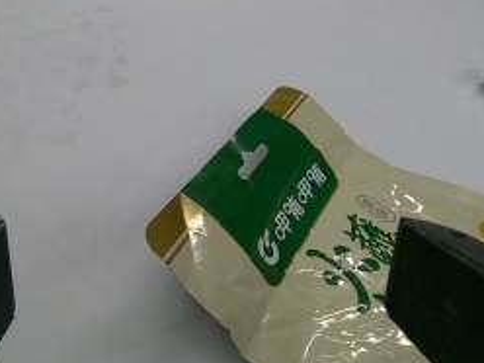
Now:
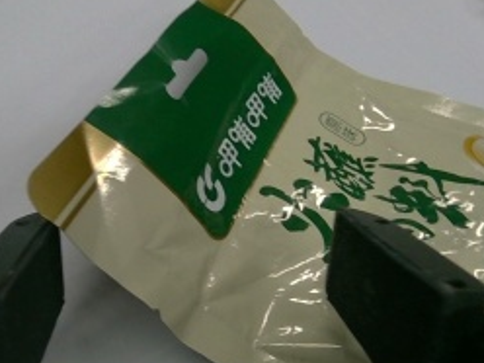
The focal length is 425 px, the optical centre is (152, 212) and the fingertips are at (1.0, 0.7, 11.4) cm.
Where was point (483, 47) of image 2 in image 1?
out of view
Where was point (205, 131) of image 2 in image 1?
[265, 204]
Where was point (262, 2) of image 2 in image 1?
[312, 109]
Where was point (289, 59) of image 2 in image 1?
[333, 152]
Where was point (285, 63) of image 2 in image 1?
[330, 155]
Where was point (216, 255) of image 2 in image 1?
[271, 298]
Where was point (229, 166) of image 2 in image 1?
[282, 232]
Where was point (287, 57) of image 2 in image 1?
[331, 151]
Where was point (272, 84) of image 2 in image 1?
[318, 171]
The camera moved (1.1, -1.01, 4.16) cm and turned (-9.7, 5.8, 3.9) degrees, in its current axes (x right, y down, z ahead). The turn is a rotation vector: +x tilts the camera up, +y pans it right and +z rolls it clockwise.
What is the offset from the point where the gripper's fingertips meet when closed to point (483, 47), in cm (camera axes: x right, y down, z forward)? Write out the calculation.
In image 1: out of view, so can't triangulate
Depth by eye ≈ 17.7 cm
Right of the camera ≈ 13.9 cm
Down from the camera ≈ -7.0 cm
Offset = (right, down, depth) − fingertips = (13.9, -7.0, 17.7) − (1.0, 0.7, 11.4) = (12.9, -7.7, 6.3) cm
Would the fingertips close on that exact spot? no
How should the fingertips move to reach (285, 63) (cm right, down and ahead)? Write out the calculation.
In image 1: (330, 155)
Lens distortion: small
Corrected for the turn = (330, 155) rotated by (9.7, -5.8, -3.9) degrees = (281, 72)
Disparity in y = 72 − 63 = 9 px, too small to triangulate
Depth by eye ≈ 15.2 cm
Right of the camera = (x − centre x) × depth ÷ focal length = (285 − 152) × 15.2 ÷ 425 = 4.8 cm
Down from the camera = (y − centre y) × depth ÷ focal length = (63 − 212) × 15.2 ÷ 425 = -5.3 cm
Offset = (right, down, depth) − fingertips = (4.8, -5.3, 15.2) − (1.0, 0.7, 11.4) = (3.8, -6.0, 3.8) cm
Would the fingertips close on that exact spot? no
